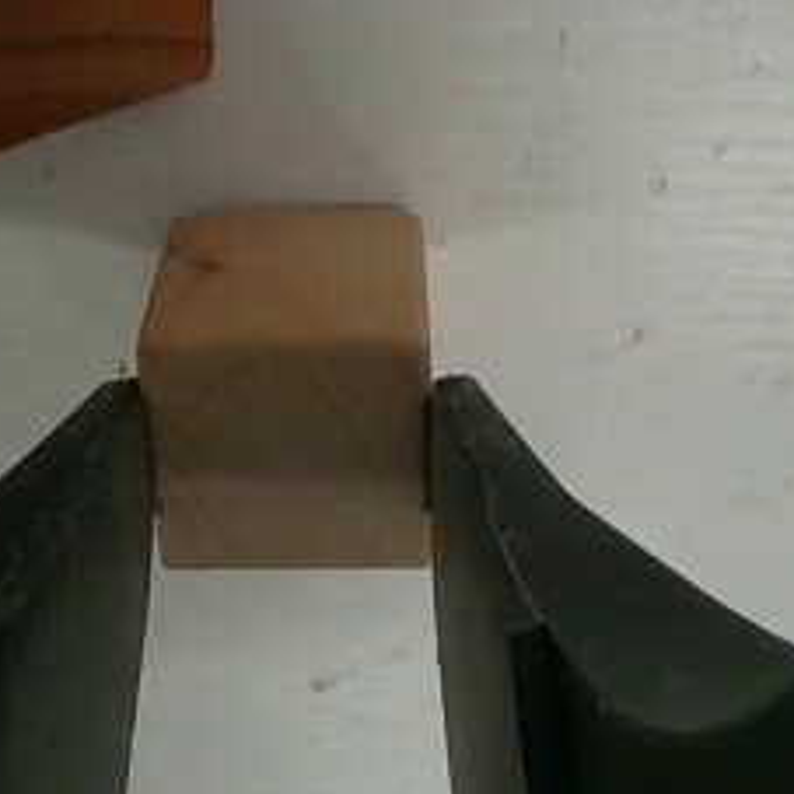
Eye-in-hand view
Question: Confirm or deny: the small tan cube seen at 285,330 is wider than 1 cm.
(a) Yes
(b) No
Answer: (a) Yes

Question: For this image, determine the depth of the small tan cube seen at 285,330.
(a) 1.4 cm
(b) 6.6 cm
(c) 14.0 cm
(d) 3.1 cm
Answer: (c) 14.0 cm

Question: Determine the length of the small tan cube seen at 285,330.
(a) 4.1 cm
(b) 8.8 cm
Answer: (a) 4.1 cm

